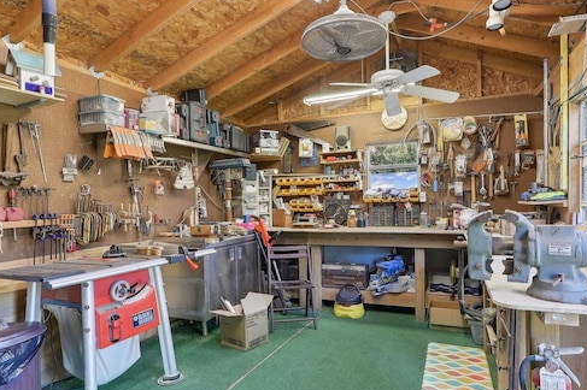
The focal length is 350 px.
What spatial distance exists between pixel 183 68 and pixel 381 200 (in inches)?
116

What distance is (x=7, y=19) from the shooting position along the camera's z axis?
8.80ft

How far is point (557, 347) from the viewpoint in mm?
1434

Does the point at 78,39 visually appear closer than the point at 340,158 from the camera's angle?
Yes

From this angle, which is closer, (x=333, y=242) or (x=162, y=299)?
(x=162, y=299)

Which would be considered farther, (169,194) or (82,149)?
(169,194)

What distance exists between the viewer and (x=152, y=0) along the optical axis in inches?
123

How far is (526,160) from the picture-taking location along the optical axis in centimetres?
421

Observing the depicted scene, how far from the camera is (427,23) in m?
4.34

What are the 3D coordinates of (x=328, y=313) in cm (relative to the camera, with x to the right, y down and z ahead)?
(44, 147, 431)

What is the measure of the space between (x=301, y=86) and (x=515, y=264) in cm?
463

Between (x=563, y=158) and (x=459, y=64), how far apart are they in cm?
204

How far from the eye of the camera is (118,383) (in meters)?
2.72

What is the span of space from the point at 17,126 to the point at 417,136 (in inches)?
170

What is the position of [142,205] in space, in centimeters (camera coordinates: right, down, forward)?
(-165, 12, 393)

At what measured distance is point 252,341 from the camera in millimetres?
3306

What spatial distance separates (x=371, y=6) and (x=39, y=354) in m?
4.47

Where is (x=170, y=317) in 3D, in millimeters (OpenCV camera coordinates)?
(-1355, 1359, 3897)

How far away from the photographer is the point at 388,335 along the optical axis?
354 centimetres

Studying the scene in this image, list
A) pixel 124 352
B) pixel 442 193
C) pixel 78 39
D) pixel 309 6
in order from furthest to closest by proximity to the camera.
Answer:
pixel 442 193, pixel 309 6, pixel 78 39, pixel 124 352

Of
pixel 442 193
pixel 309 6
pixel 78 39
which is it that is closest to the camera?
pixel 78 39

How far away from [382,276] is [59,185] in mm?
3507

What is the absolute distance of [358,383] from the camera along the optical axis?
260 centimetres
